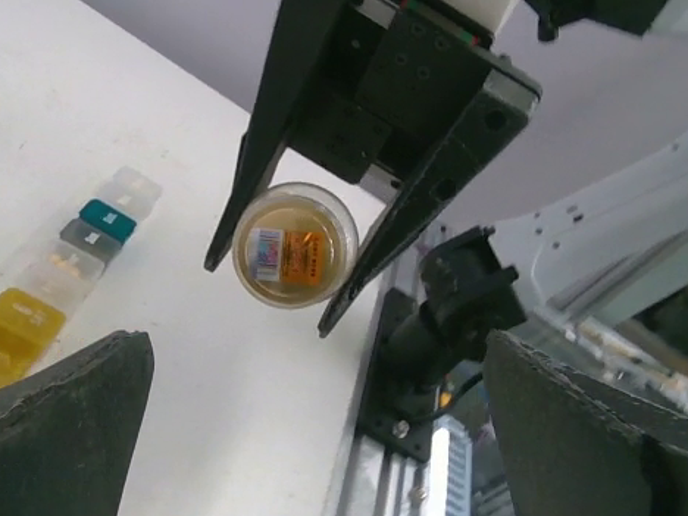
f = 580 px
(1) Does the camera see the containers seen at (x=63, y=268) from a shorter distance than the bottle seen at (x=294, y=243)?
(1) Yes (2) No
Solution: (2) No
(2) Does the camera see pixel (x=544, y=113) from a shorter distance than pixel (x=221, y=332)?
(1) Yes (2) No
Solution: (2) No
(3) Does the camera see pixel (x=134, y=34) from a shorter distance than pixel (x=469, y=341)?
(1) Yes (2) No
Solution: (2) No
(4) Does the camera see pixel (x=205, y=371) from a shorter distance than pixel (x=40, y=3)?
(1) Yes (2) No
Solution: (1) Yes
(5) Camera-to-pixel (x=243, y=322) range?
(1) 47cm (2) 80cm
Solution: (1) 47cm
